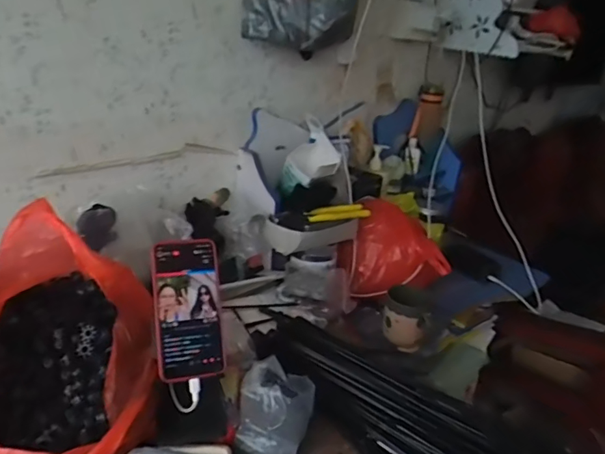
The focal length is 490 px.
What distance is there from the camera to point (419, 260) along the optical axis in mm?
971

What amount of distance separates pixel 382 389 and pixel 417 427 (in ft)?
0.222

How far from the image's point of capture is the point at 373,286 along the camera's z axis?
1009 mm

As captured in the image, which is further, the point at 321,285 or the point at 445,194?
the point at 445,194

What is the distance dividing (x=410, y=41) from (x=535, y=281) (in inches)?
26.83

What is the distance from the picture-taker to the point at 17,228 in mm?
555

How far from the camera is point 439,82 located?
133.5 centimetres

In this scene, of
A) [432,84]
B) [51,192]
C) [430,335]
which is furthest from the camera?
[432,84]

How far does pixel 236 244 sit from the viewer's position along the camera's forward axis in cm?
95.3

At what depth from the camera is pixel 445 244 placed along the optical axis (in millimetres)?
1337

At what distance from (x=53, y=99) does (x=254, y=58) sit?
38.3cm

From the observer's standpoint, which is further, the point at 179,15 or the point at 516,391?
the point at 516,391

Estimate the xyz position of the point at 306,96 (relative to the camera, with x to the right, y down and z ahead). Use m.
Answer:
(0.008, -0.278, 1.043)

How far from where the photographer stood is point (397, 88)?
1275 millimetres

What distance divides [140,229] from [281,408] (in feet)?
1.257

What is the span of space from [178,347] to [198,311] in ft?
0.154

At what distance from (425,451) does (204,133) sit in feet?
2.194

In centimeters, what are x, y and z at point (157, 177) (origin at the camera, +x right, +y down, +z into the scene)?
(-26.7, -9.0, 90.2)

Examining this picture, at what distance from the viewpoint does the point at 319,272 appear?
0.954 m

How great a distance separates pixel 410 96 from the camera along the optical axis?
1.315m

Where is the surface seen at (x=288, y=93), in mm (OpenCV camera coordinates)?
(-30, -286, 1048)

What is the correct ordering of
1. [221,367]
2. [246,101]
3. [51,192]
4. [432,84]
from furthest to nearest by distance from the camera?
[432,84] > [246,101] > [51,192] > [221,367]

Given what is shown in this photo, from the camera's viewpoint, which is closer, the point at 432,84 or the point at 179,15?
the point at 179,15
